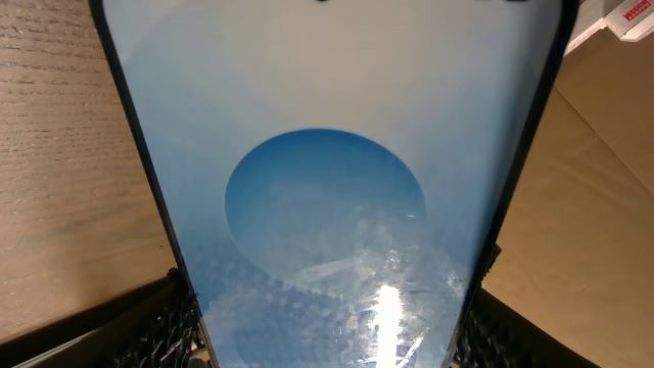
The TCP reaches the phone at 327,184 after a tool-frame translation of 0.1 cm to the right, 4.2 cm up and 0.8 cm back.
